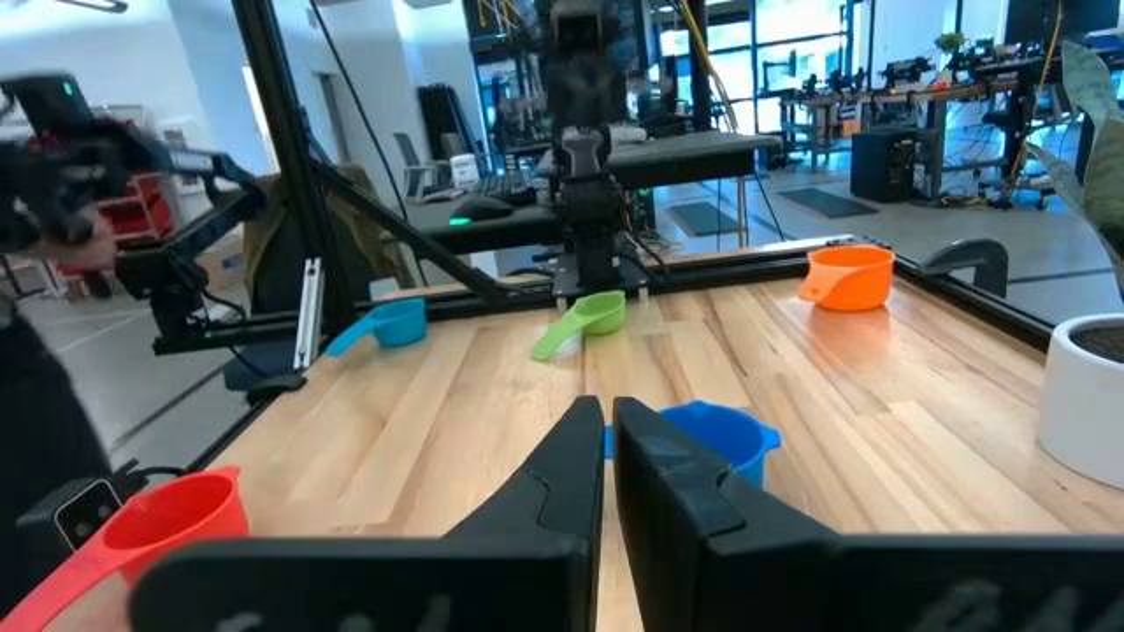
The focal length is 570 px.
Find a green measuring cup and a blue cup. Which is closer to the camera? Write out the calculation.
Green measuring cup: pixel (594, 316), depth ≈ 62.9 cm
Blue cup: pixel (720, 427), depth ≈ 37.0 cm
Compare the depths: 37.0 < 62.9
Closer: blue cup
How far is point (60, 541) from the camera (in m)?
0.357
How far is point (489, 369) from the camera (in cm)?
60.3
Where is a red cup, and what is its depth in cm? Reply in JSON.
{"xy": [188, 509], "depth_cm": 37.4}
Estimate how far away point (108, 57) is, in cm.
465.3
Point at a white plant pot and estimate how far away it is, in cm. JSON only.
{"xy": [1082, 388], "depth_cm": 32.7}
